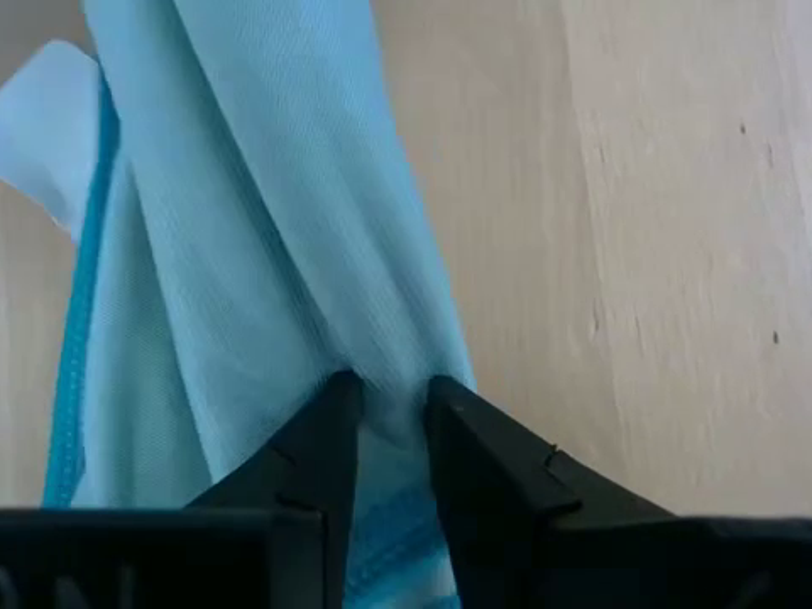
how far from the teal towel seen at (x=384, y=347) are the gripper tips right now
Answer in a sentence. The gap from the gripper tips to the teal towel seen at (x=384, y=347) is around 1.3 cm.
